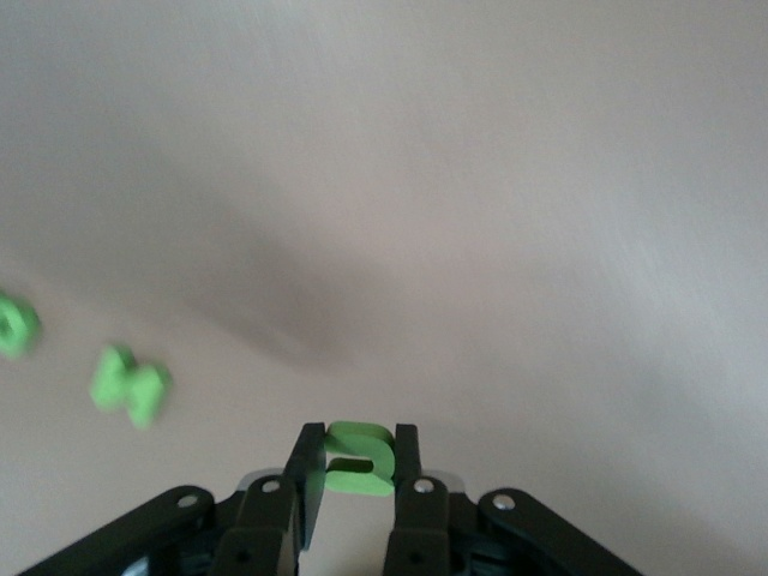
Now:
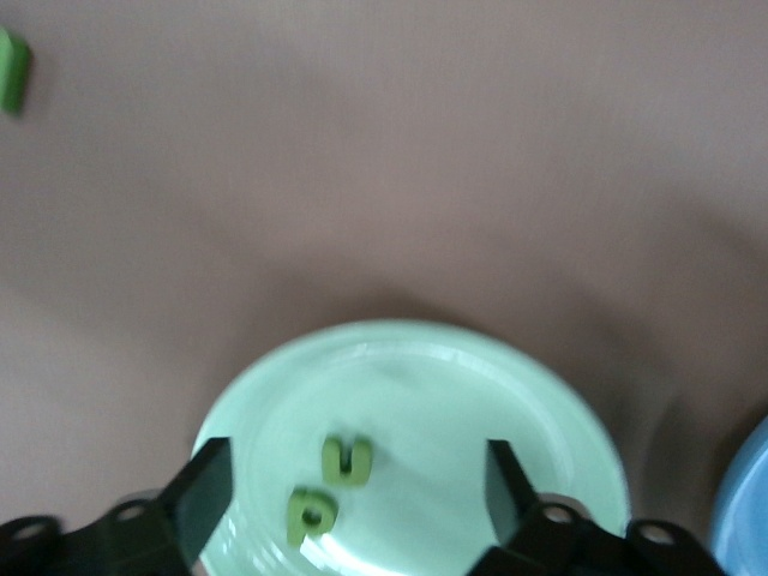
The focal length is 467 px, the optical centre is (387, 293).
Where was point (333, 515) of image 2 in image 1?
out of view
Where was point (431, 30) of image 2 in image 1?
[503, 381]
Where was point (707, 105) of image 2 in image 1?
[716, 444]
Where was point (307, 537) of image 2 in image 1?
out of view
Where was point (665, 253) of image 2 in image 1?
[678, 540]
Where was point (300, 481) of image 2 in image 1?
out of view
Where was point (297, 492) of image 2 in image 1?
out of view
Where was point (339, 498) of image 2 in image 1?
out of view
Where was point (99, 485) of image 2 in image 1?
out of view
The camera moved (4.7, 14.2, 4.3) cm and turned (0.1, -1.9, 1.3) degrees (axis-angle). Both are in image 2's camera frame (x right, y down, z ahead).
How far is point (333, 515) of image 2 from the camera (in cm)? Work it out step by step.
Same point in image 1: out of view, so can't triangulate
Depth by eye ≈ 22.9 cm
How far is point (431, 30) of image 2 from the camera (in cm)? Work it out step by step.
Same point in image 1: (503, 381)
Lens distortion: small
With the camera's turn undone = (503, 381) rotated by (-0.1, 1.9, -1.3) degrees = (522, 380)
Parallax in y = 380 − 30 = 350 px
Pixels from centre = 380 − 293 = 87 px
Depth = (focal length × move down − pixels from centre × move ahead) ÷ parallax = (467 × 14.2 − 87 × 4.3) ÷ 350 = (6631.4 − 374.1) ÷ 350 = 6257.3 ÷ 350 = 17.9 cm
